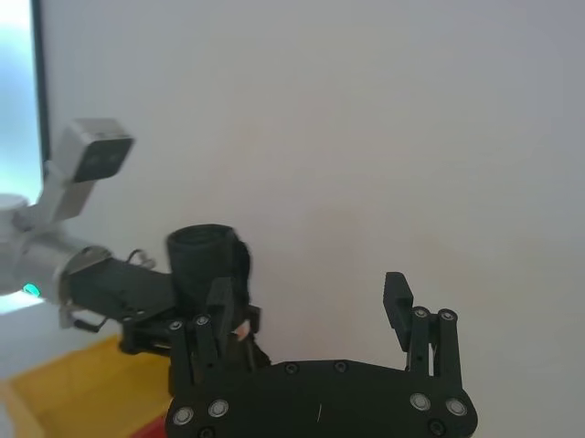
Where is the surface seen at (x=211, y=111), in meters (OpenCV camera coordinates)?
(-0.116, -0.151, 0.504)

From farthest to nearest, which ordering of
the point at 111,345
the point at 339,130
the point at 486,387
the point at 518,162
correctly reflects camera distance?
the point at 111,345 → the point at 339,130 → the point at 486,387 → the point at 518,162

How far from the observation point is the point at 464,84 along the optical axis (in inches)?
12.33

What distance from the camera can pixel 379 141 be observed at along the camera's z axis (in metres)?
0.37

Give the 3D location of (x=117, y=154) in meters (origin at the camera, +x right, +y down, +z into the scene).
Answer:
(-0.131, -0.048, 0.265)

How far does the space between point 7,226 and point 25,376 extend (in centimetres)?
25.4

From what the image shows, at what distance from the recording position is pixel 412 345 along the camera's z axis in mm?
137

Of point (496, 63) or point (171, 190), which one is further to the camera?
point (171, 190)

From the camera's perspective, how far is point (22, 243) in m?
0.29

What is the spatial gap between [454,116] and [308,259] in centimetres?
22.3

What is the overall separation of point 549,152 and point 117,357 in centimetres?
59.1

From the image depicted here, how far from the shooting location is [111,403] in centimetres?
49.2

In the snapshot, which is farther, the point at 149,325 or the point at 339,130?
the point at 339,130

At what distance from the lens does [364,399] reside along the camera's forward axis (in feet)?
0.33

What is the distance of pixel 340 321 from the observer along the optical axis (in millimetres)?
421

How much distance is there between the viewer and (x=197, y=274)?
23.4 centimetres

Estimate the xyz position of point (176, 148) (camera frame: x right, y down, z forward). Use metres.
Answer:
(-0.182, -0.110, 0.556)

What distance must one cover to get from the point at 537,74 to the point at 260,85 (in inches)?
11.55

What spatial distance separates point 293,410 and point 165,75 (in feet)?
1.84

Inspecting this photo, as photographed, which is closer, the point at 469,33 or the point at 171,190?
the point at 469,33

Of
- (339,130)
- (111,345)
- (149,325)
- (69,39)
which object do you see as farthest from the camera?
(69,39)

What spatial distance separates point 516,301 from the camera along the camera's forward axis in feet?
0.99

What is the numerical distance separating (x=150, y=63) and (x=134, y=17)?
7.9 centimetres
